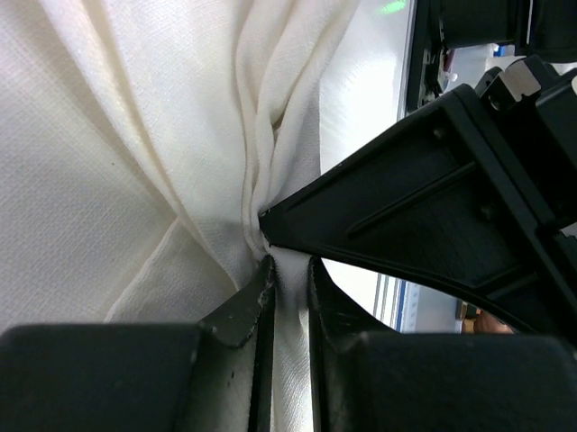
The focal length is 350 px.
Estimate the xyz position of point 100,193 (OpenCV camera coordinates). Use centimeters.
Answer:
(-5.0, -0.6, 9.1)

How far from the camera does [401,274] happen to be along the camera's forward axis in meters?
0.118

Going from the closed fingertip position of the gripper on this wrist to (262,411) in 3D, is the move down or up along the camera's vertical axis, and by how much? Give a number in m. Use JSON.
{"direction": "down", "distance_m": 0.025}

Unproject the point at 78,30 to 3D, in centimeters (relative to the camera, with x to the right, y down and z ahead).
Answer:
(-5.0, -4.4, 8.1)

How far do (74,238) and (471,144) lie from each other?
0.366ft

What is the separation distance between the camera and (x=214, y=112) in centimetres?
12.2

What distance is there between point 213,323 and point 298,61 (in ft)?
0.346

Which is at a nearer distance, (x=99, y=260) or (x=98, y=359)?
(x=98, y=359)

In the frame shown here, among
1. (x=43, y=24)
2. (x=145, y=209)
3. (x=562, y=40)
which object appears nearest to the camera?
(x=43, y=24)

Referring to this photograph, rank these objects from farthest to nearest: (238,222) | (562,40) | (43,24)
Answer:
(562,40), (238,222), (43,24)

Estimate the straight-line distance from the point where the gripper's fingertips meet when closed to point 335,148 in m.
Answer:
0.082

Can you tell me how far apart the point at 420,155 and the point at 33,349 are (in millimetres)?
111

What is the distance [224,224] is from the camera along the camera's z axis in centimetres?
12.7

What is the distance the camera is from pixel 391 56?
264mm

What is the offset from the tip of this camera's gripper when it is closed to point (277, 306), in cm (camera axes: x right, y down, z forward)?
(-0.5, 1.6, -1.1)

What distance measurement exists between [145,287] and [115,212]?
0.025 metres

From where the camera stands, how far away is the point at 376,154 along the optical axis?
0.120 m

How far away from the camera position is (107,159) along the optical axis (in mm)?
91

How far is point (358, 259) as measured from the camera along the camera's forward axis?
12.2 centimetres

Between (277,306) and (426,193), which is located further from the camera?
(277,306)

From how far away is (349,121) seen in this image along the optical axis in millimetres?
214

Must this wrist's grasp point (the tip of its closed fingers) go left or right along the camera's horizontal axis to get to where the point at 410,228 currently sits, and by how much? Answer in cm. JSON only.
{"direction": "right", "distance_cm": 4.1}

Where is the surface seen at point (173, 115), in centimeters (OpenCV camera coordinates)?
(-3.7, -3.1, 10.7)

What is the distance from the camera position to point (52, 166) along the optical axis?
3.21 inches

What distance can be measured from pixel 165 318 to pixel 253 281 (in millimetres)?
31

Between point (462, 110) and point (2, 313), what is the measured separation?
129 millimetres
